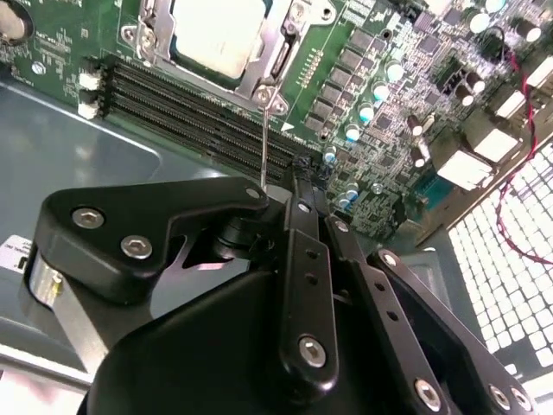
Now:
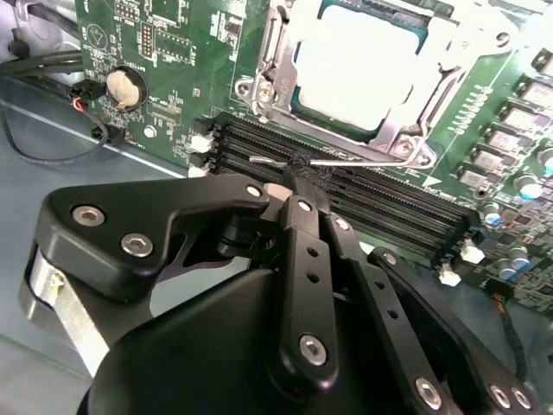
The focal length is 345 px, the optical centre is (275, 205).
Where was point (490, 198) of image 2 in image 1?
[330, 142]
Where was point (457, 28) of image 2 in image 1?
[293, 0]
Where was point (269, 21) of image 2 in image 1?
out of view
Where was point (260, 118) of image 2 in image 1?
[144, 62]
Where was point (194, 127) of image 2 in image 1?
[83, 66]
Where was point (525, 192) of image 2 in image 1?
[349, 135]
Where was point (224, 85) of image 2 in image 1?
[111, 28]
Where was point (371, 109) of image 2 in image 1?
[234, 60]
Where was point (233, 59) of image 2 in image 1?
[118, 4]
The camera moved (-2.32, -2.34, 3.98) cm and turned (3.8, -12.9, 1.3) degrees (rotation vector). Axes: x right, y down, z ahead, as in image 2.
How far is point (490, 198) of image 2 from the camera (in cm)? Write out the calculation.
Match in image 1: (330, 142)
Lens distortion: small
Without the rotation = (330, 142) rotated by (-3.8, 12.9, -1.3) degrees = (412, 160)
Parallax in x = 412 - 490 = -78 px
Pixels from centre = 412 - 275 = 137 px
Depth = (focal length × move right - pixels from centre × move ahead) / parallax = (345 × (-2.32) - 137 × 3.98) / (-78) = (-800.4 - 545.26) / (-78) = -1345.66 / (-78) = 17.3 cm
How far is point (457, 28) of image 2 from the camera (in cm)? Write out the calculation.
Match in image 1: (293, 0)
Lens distortion: small
Without the rotation = (293, 0) rotated by (-3.8, 12.9, -1.3) degrees = (367, 22)
Parallax in x = 367 - 457 = -90 px
Pixels from centre = 367 - 275 = 92 px
Depth = (focal length × move right - pixels from centre × move ahead) / parallax = (345 × (-2.32) - 92 × 3.98) / (-90) = (-800.4 - 366.16) / (-90) = -1166.56 / (-90) = 13.0 cm
